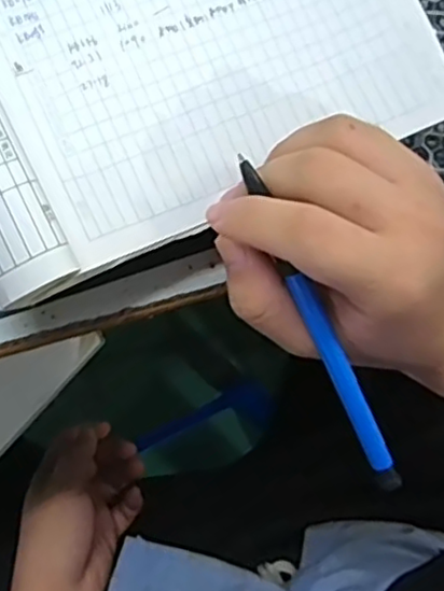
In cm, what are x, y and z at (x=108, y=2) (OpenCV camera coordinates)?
(-4.9, -12.7, 28.0)

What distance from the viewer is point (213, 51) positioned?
0.291 metres

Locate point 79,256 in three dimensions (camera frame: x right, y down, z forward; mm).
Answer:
(-55, -15, 260)

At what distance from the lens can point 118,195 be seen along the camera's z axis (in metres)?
0.273

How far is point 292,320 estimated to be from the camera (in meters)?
0.274

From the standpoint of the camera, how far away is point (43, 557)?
471mm

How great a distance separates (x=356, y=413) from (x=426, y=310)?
0.052 metres

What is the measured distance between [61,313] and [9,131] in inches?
3.54

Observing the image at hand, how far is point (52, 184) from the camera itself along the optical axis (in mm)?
263

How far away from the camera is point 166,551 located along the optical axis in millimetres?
503

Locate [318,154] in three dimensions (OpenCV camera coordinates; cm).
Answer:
(3.3, -5.2, 25.1)

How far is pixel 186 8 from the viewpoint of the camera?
28.9 cm

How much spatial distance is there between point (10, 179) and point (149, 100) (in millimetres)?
75

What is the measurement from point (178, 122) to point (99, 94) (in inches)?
1.39

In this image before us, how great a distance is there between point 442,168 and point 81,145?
0.162 metres

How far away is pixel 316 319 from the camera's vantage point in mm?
273

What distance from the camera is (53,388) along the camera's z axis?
1.504 feet
